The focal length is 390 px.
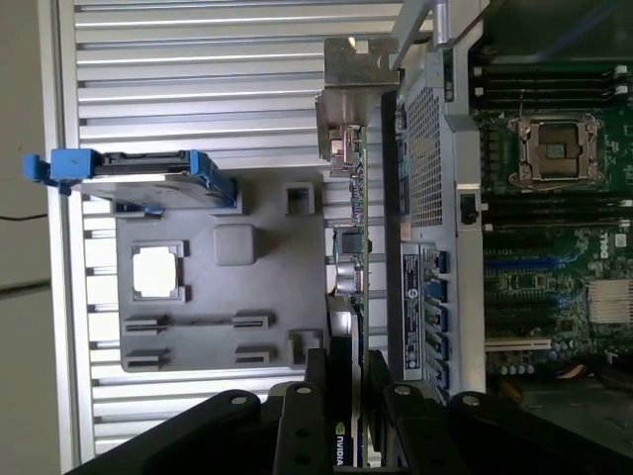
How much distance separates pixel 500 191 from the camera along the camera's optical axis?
39.9cm

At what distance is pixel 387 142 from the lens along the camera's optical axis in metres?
0.396

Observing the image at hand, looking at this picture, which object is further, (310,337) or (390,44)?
(310,337)

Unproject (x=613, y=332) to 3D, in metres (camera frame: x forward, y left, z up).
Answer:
(0.405, -0.311, -0.095)

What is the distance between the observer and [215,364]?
1.343ft

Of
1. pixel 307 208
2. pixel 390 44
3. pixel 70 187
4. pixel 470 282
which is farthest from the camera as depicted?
pixel 307 208

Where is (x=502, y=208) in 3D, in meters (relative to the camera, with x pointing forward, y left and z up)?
(0.397, -0.190, 0.034)

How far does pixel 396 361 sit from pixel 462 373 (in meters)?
0.158

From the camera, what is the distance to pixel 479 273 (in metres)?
0.249

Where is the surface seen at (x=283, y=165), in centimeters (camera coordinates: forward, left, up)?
(41.6, 3.6, 8.1)

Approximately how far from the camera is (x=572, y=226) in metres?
0.402

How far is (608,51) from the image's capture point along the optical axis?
15.19 inches

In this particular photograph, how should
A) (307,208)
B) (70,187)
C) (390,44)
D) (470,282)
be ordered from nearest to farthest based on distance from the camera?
(390,44) < (470,282) < (70,187) < (307,208)

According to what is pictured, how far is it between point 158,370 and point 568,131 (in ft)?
1.611

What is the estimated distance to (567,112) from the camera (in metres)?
0.399

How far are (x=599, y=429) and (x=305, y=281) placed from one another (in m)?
0.282

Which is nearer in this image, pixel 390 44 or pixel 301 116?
pixel 390 44

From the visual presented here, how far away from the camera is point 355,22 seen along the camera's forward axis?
416mm

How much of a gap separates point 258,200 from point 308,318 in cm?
13.4

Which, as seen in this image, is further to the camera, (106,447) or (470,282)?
(106,447)

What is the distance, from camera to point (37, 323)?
4.044ft

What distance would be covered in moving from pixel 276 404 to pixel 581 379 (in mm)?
375

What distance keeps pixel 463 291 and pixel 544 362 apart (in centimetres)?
22.3
